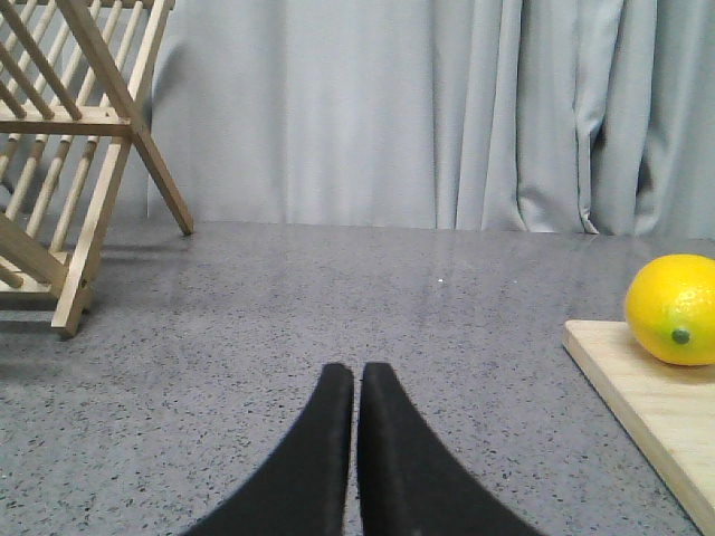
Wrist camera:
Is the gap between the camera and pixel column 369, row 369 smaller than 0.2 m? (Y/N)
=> Y.
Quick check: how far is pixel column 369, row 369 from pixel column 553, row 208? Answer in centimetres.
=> 64.9 cm.
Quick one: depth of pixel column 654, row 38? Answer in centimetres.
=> 62.8 cm.
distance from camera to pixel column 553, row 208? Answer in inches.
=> 27.7 in.
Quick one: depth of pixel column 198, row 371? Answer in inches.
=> 13.7 in.
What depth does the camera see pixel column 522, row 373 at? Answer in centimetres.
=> 35.9 cm.
